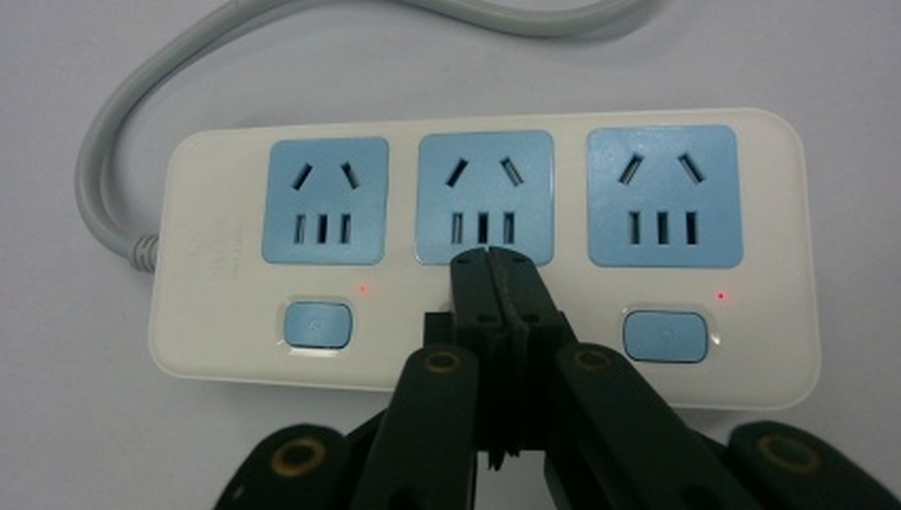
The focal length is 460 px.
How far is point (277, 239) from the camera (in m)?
0.122
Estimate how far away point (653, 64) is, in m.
0.143
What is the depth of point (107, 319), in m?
0.160
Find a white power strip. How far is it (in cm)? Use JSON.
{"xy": [324, 215], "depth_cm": 12.1}
